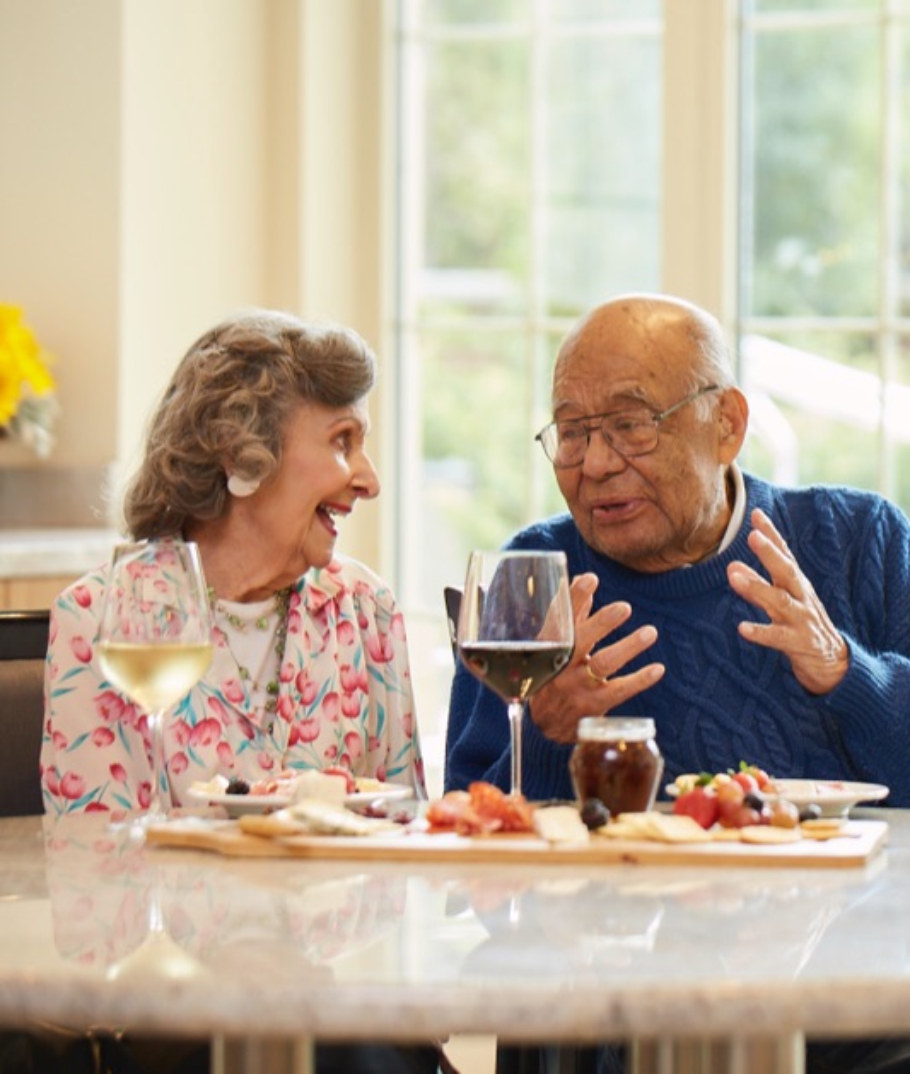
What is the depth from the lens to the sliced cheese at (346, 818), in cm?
271.9
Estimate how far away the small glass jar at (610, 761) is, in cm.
275.6
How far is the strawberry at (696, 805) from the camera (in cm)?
274.5
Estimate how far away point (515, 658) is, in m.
2.74
